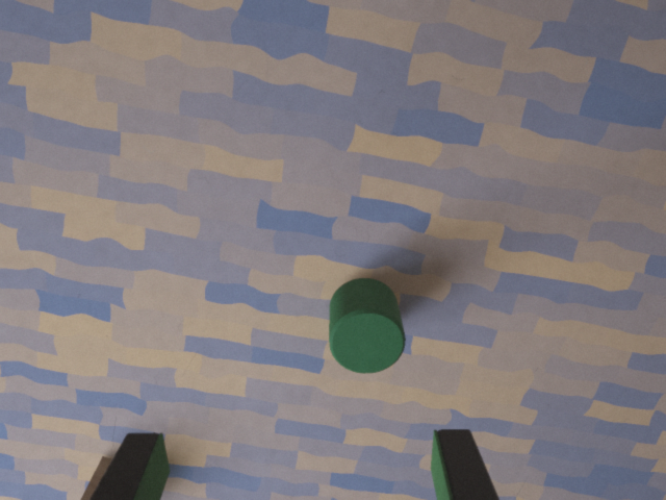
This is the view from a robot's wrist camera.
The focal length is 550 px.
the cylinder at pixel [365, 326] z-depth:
0.179 m
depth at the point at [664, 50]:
0.168 m
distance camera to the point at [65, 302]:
0.203 m
